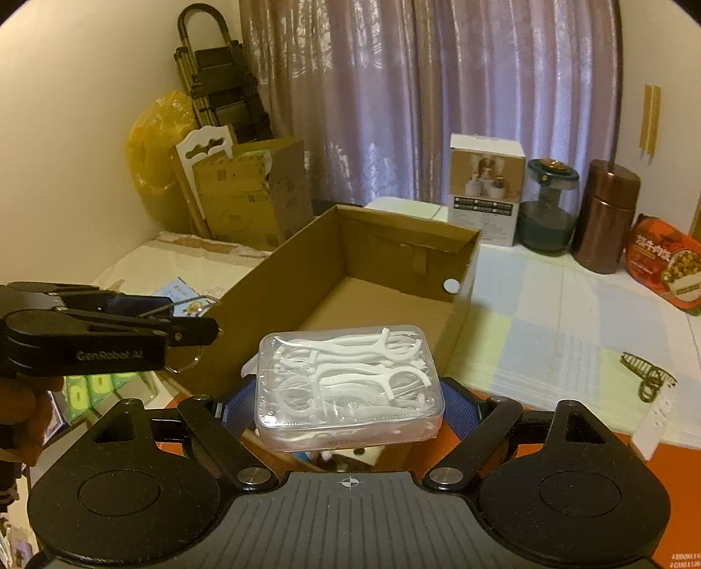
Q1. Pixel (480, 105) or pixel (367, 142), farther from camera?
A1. pixel (367, 142)

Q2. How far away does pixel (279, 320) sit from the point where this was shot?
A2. 41.2 cm

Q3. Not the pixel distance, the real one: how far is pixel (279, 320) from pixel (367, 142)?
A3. 140.2 cm

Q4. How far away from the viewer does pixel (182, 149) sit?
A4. 113.4 cm

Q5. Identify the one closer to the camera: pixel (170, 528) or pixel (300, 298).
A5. pixel (170, 528)

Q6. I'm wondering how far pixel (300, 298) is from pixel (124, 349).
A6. 32.3 cm

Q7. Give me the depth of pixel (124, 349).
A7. 12.0 cm

